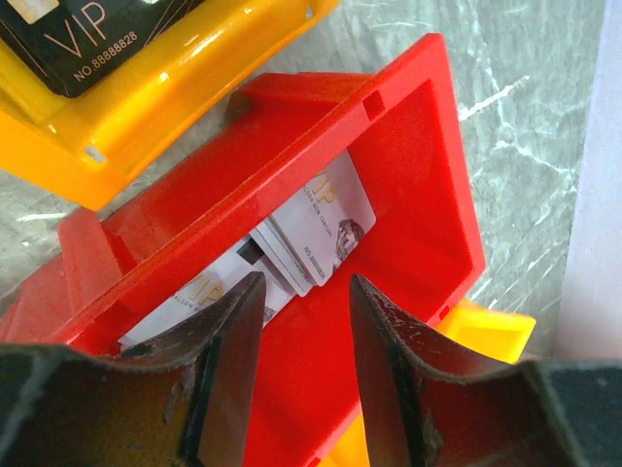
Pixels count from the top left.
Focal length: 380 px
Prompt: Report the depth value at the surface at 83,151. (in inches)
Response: The surface at 83,151 sits about 4.1 in away.

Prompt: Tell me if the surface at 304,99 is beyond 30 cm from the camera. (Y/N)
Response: N

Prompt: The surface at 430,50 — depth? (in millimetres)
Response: Depth: 119 mm.

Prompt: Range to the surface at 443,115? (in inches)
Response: Roughly 5.4 in from the viewpoint.

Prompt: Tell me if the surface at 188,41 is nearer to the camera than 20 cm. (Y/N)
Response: Y

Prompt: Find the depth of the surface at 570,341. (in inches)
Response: Somewhere near 22.2 in.

